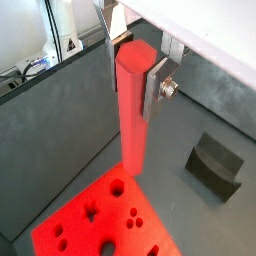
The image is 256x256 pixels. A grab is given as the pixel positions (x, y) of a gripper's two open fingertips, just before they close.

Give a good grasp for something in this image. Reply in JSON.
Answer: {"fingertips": [[225, 173], [228, 202]]}

